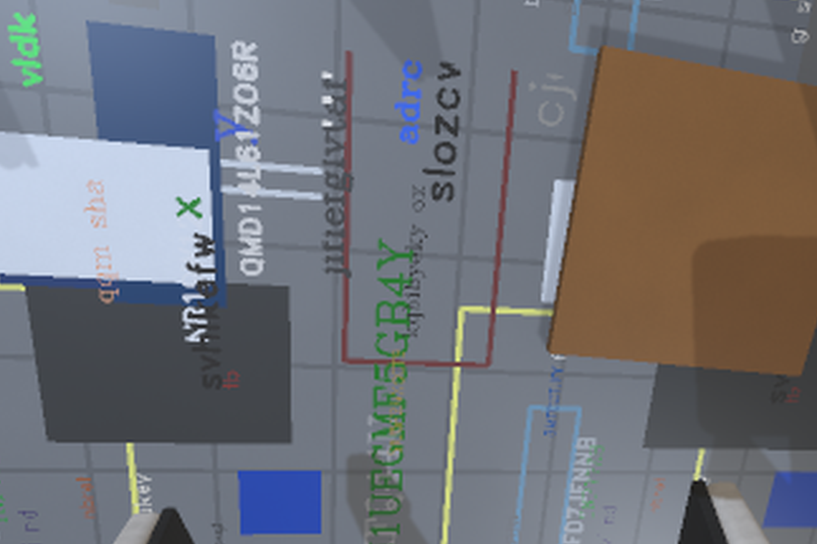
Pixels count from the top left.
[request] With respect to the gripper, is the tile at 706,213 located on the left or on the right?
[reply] right
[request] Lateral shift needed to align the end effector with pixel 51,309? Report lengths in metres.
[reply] 0.088 metres to the left
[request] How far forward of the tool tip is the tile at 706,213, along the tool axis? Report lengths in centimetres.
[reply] 7.6 centimetres
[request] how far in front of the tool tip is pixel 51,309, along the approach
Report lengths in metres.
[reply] 0.057 metres
